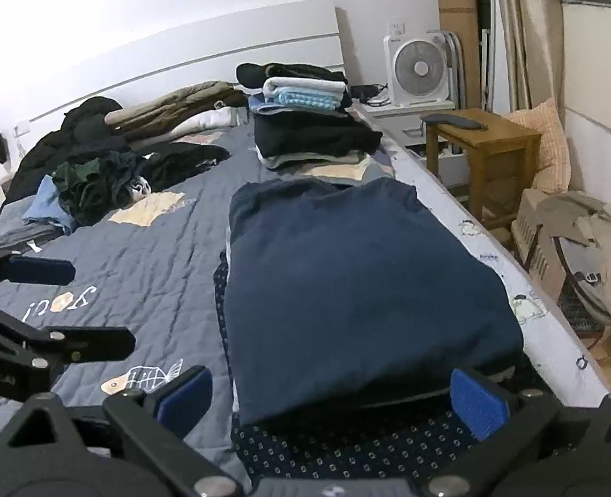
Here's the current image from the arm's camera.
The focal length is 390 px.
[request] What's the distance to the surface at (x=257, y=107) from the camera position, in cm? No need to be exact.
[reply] approximately 104cm
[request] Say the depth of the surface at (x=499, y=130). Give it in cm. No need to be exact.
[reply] approximately 111cm
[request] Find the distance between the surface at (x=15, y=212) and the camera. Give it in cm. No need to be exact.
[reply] approximately 100cm
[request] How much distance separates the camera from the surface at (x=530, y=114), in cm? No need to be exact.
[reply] approximately 111cm
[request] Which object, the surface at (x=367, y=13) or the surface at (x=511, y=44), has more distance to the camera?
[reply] the surface at (x=367, y=13)
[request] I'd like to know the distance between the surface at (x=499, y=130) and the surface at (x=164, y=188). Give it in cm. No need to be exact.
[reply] approximately 103cm
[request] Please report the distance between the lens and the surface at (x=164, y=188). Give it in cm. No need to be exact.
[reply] approximately 110cm
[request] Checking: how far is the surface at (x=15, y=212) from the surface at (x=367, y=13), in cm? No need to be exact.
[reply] approximately 160cm
